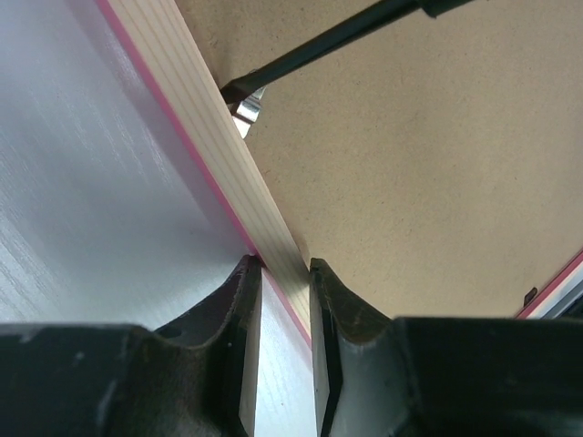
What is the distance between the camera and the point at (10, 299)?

4.2 in

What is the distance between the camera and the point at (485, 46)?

6.5 in

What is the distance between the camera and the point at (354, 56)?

5.3 in

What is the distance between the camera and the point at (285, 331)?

6.7 in

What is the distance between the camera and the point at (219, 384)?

2.5 in

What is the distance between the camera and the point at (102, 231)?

4.4 in

